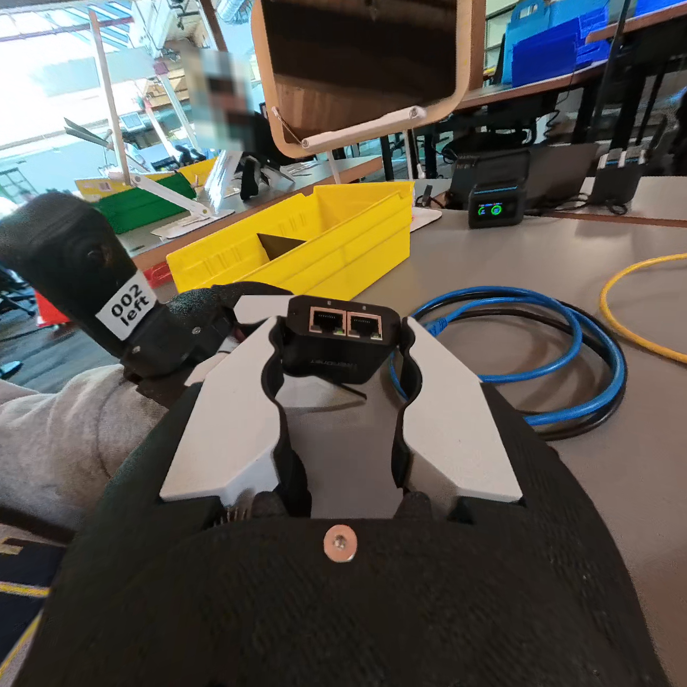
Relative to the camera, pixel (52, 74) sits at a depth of 405.3 centimetres.
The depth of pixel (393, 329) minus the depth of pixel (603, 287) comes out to -13.4 centimetres.
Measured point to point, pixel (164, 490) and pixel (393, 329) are 10.0 centimetres apart.
